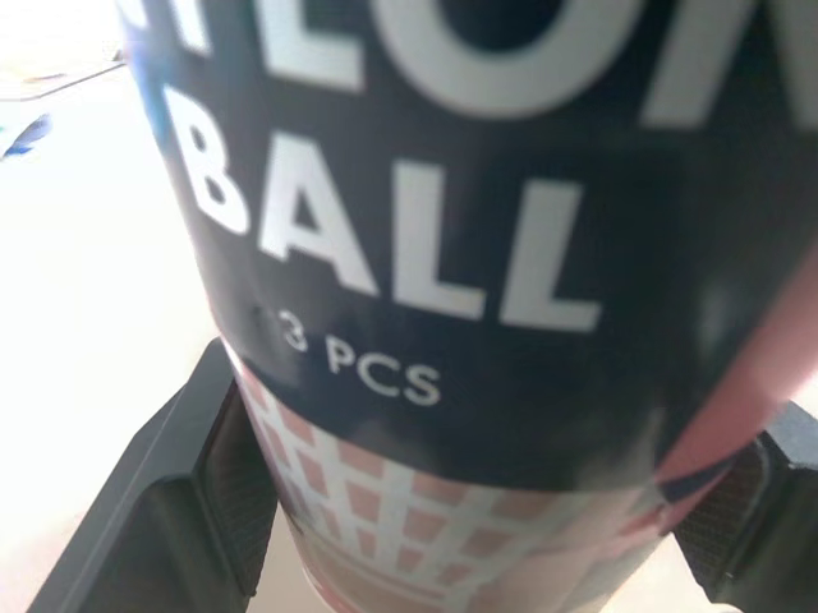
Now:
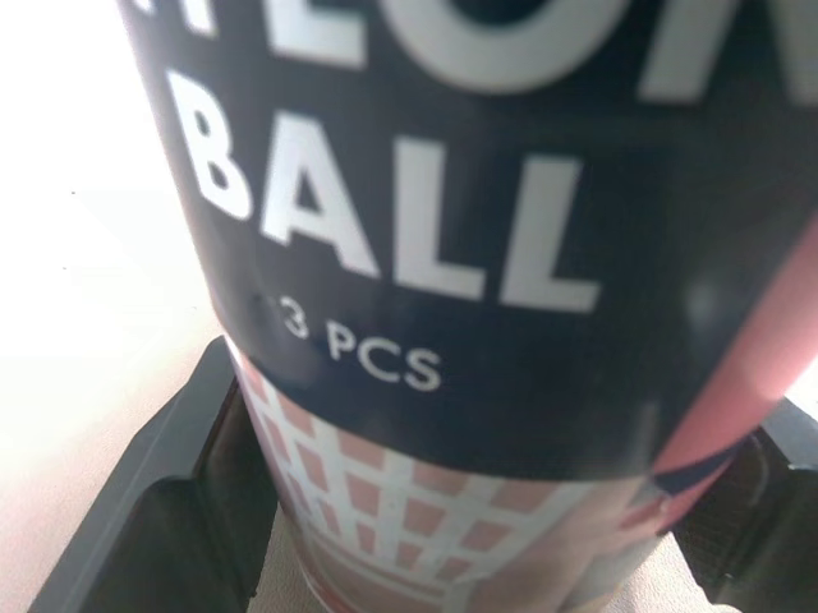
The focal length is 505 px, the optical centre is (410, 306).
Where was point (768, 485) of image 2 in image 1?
on the gripper
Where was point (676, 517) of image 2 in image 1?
on the gripper
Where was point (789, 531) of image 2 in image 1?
on the gripper
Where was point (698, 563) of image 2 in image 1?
on the gripper
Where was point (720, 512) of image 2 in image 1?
on the gripper
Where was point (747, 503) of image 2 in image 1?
on the gripper
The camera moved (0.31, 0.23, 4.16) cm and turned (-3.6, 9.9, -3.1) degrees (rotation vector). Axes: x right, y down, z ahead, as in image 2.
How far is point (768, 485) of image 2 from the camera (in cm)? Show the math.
Match in image 1: it moves with the camera, so can't triangulate
Estimated depth ≈ 5.7 cm
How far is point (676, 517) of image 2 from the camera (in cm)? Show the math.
Match in image 1: it moves with the camera, so can't triangulate
Estimated depth ≈ 5.8 cm
